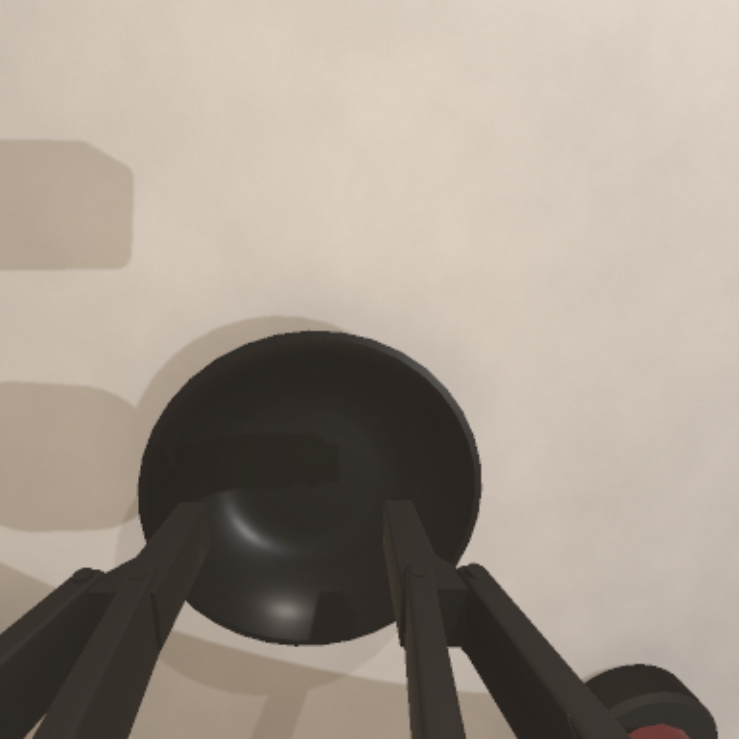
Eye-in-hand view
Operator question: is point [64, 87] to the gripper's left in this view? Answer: yes
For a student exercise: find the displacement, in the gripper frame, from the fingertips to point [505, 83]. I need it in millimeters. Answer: right: 85mm; up: 166mm; forward: 61mm
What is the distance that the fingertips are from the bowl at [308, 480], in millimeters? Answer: 45mm
